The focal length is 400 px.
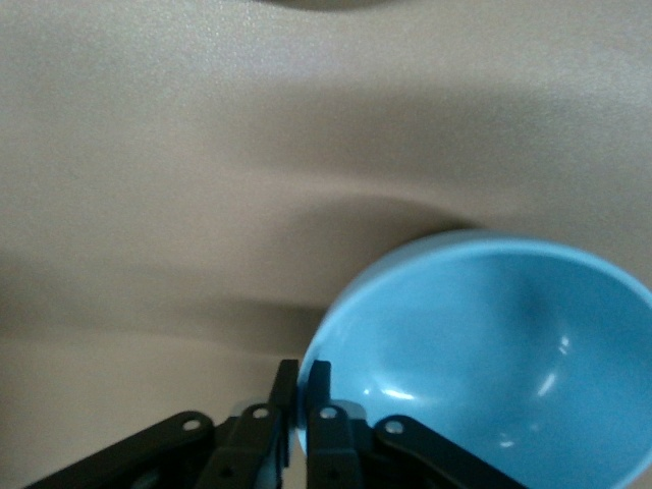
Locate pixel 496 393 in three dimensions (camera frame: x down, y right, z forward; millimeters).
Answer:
(70, 81, 190)

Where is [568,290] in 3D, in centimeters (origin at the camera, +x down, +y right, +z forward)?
(1.7, 9.9, 16.2)

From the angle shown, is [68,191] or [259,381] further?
[259,381]

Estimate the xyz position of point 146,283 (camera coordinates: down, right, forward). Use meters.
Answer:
(0.017, -0.087, 0.187)

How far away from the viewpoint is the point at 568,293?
0.535 ft

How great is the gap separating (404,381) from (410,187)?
98 mm

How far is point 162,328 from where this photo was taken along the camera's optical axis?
0.197m

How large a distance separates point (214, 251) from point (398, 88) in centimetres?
10.4

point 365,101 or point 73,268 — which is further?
point 73,268

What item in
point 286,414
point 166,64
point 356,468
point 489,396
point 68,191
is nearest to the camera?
point 356,468

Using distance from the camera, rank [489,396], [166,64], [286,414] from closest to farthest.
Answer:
1. [286,414]
2. [166,64]
3. [489,396]

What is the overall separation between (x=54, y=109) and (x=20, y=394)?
0.532 feet

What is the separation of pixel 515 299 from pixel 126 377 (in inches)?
7.92

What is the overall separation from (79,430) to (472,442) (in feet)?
0.711

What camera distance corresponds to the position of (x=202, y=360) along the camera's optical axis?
0.204 m

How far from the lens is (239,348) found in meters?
0.200

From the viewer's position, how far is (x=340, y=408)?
0.122 m

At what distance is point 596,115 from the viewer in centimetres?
15.1

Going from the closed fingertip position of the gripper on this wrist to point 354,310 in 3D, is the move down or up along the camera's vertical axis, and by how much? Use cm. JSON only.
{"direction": "up", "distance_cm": 3.4}

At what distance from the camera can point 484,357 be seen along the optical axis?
19.1 centimetres

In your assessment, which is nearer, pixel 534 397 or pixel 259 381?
pixel 534 397

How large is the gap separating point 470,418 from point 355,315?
7.7cm

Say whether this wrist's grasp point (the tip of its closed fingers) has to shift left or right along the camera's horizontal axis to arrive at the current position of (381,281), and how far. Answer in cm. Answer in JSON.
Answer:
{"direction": "right", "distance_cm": 2.8}

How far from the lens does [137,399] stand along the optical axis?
216 millimetres

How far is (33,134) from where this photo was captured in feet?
0.528

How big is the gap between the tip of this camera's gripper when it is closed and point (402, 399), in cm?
5.9

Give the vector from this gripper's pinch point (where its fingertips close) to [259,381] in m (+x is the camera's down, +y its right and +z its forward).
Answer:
(0.008, -0.027, 0.044)
